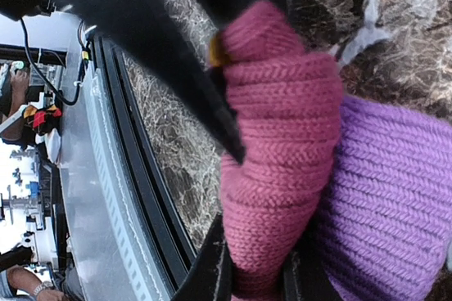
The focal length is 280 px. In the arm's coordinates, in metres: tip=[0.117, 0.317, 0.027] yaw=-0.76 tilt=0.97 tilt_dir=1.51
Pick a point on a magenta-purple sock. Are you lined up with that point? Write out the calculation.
Magenta-purple sock: pixel (391, 205)
Where the gripper would land if it went straight down: (298, 214)
Error right in the image ~ 0.038 m
Error up in the image ~ 0.010 m
Image right, in the arm's axes = (cos(yaw), sin(yaw)) = (cos(-0.76), sin(-0.76)) = (0.725, -0.689)
Image up, in the arm's axes = (-sin(yaw), cos(yaw)) = (0.689, 0.725)
Move = error right * image right + error up * image up = 0.038 * (0.725, -0.689) + 0.010 * (0.689, 0.725) = (0.034, -0.019) m
Goal = tip + move = (0.117, 0.317) + (0.034, -0.019) = (0.151, 0.298) m
Distance to move = sqrt(0.034**2 + (-0.019)**2) = 0.039 m
Lined up (within 0.02 m)? 0.039 >= 0.02, so no
